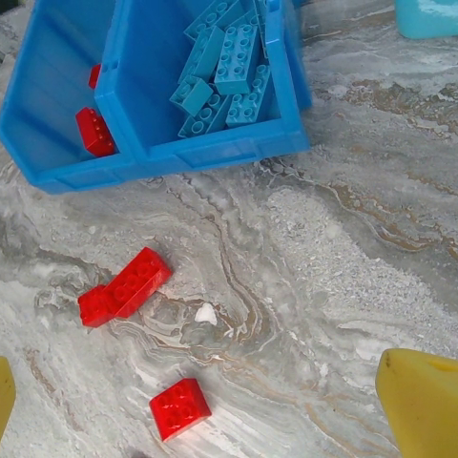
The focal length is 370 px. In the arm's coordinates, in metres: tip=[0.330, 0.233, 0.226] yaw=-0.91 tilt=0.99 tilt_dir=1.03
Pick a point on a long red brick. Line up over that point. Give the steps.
Long red brick: at (125, 287)
Going straight down, the gripper lands at: (340, 391)
Offset right in the picture ~ -0.174 m
Offset up in the picture ~ 0.097 m
Picture right, in the arm's axes = (cos(yaw), sin(yaw)) = (cos(-0.91), sin(-0.91)) = (0.614, -0.790)
Picture up, in the arm's axes = (-sin(yaw), cos(yaw)) = (0.790, 0.614)
Move = offset right * picture right + offset up * picture up = -0.174 * (0.614, -0.790) + 0.097 * (0.790, 0.614) = (-0.030, 0.197) m
Goal = tip + move = (0.330, 0.233) + (-0.030, 0.197) = (0.300, 0.430) m
Length of the move = sqrt((-0.030)**2 + 0.197**2) = 0.199 m
Lined up before moving (within 0.02 m)? 0.199 >= 0.02, so no
